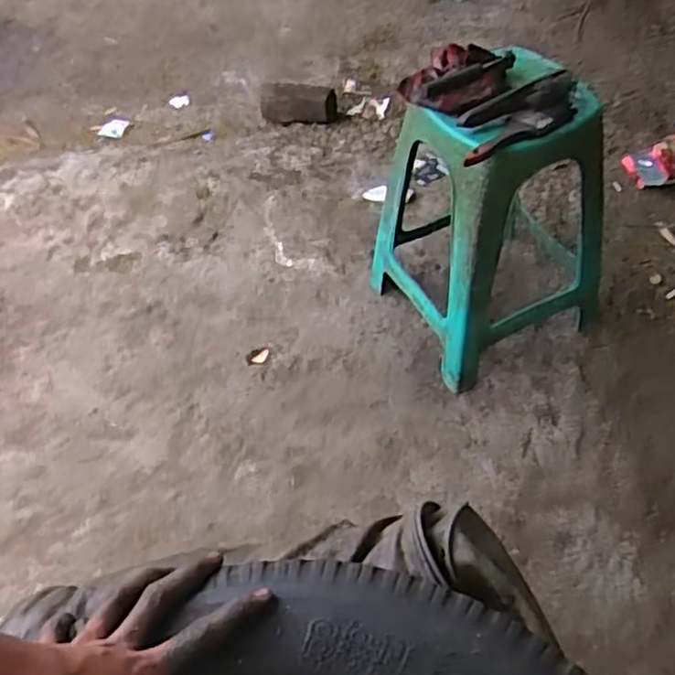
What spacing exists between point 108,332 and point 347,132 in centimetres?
79.3

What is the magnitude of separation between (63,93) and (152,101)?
1.442 ft

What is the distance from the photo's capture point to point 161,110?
201.1cm

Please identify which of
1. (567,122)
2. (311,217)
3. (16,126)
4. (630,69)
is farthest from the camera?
(16,126)

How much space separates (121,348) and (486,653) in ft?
3.849

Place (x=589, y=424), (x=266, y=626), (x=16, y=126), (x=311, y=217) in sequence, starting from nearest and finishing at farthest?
(x=266, y=626), (x=589, y=424), (x=311, y=217), (x=16, y=126)

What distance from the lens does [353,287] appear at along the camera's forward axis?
4.873 feet

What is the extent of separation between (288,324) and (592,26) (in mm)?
1360

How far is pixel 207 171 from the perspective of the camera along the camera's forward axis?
1.754 meters

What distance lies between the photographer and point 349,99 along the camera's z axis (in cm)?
196.1

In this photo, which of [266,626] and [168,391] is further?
[168,391]

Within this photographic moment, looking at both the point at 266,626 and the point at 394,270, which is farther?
the point at 394,270

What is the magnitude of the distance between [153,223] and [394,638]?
4.579 feet

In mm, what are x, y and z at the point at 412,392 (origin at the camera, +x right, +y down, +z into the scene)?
(137, 101, 1315)

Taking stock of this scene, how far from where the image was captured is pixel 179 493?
1.183m

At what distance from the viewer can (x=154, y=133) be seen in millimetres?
1981

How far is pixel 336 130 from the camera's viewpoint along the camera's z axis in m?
1.847

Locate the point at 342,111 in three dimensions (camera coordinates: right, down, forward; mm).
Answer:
(14, -613, 1942)

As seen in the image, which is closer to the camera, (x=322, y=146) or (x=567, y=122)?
(x=567, y=122)

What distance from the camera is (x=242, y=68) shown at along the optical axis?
83.19 inches

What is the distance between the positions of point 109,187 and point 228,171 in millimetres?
295

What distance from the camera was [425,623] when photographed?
0.421m

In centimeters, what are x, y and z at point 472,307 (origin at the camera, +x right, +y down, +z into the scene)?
(22.5, -5.0, 119.8)
